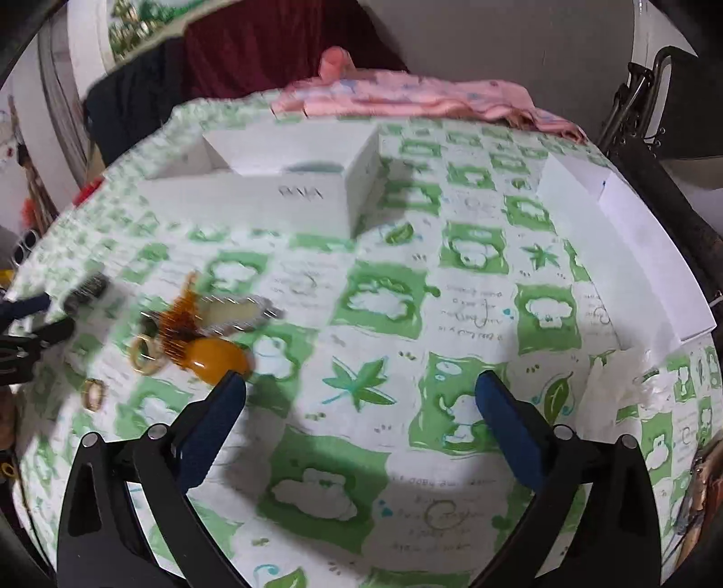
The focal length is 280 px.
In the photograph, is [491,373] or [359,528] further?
[491,373]

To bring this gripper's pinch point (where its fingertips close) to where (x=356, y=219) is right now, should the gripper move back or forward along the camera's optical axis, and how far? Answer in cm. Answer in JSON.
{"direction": "forward", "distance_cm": 4.5}

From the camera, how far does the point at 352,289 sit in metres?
0.14

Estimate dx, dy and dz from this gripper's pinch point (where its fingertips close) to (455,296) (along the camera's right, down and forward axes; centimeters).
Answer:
(4.9, -3.7, 0.9)

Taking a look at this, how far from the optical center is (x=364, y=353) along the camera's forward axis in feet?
0.40

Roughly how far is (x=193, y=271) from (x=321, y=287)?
0.09 m

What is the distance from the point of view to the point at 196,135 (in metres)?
0.36

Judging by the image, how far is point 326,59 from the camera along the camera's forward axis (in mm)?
405

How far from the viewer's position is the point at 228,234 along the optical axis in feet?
0.59

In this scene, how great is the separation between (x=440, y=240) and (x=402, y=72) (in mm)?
650

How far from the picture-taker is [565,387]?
0.10 meters

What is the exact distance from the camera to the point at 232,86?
0.48 meters

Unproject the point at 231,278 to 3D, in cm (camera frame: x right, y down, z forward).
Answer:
(-7.6, -1.1, 15.4)

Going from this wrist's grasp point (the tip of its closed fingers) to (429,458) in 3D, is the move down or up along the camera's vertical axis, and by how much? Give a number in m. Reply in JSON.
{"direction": "down", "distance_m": 0.026}

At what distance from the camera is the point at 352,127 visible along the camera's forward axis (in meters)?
0.19

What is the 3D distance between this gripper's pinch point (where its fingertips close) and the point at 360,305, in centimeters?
3.3

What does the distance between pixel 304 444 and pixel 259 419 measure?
0.02m

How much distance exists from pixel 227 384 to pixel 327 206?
4.22 inches

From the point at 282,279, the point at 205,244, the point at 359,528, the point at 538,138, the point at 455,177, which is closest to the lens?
the point at 359,528

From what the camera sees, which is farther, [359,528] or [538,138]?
[538,138]

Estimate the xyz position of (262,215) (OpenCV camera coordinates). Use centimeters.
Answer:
(-6.3, -5.2, 16.8)

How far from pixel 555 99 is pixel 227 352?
0.86 meters

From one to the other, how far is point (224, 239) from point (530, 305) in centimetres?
19.9

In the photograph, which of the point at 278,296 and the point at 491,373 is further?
the point at 278,296

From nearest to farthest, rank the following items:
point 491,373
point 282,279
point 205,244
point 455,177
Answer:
point 491,373 → point 282,279 → point 205,244 → point 455,177

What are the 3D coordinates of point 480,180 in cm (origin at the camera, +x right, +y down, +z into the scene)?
(10.5, -10.0, 20.9)

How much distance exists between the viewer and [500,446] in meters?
0.08
